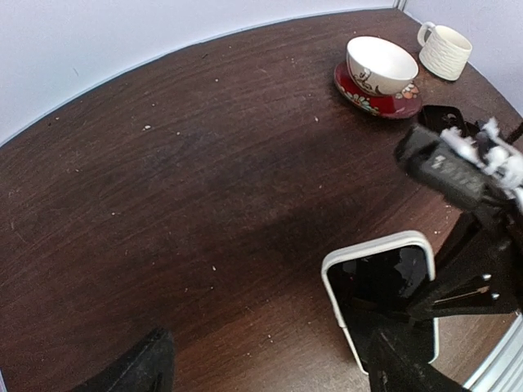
**Is it correct to say that the teacup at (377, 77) sits farther from the camera than the phone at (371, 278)?**
yes

**Splitting the image down the middle and listing items per half, on which half's list, right or left, does the phone appear?**
right

**If grasping right here misses the phone, was the gripper too far to the left or right in the camera view?**
left

**Is it true that the teacup is anywhere but the left half of the image?**
yes

**Dragging both straight at the camera, does the teacup reach it before the phone?**
no

